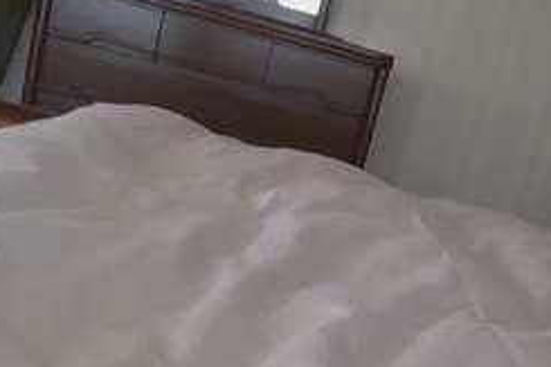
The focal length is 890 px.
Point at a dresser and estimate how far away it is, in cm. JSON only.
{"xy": [120, 41], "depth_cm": 286.6}
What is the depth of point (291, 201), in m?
1.012
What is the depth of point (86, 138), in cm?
103.5
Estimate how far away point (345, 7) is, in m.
3.349
